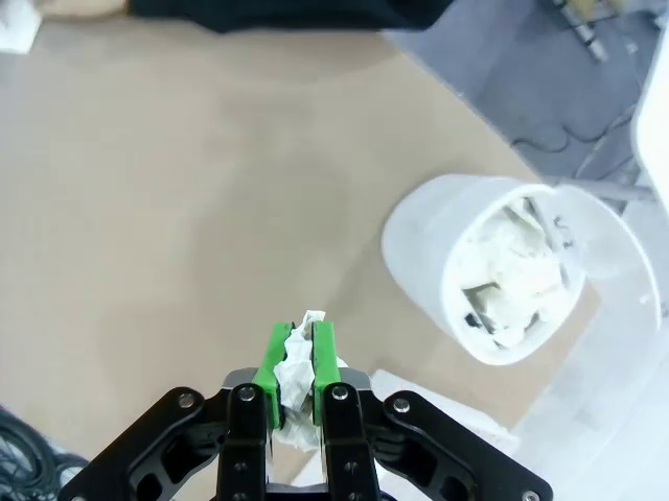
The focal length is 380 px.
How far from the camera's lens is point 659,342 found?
104.3 centimetres

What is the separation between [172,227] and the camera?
0.323 metres

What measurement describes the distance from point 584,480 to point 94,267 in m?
1.584

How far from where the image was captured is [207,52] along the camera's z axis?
28.8cm

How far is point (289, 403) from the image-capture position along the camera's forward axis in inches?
4.91

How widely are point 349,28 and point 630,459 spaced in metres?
1.508

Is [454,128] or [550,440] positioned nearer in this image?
[454,128]

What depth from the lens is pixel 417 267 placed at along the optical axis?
11.52 inches

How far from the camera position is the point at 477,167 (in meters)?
0.370

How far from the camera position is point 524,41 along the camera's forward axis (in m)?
1.250

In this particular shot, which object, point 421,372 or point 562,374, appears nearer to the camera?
point 421,372

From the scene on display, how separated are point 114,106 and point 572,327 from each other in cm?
61.2

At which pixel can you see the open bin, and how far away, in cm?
[502, 273], 25.5 cm

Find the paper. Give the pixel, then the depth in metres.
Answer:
[300, 365], 0.131 metres

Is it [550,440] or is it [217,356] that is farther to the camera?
[550,440]

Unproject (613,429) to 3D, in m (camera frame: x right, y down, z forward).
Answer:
(1.037, 0.633, 1.043)

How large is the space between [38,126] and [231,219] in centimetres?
22.1

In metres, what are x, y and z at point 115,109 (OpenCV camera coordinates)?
(-0.198, -0.136, 0.283)

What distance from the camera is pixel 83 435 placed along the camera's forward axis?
353 mm
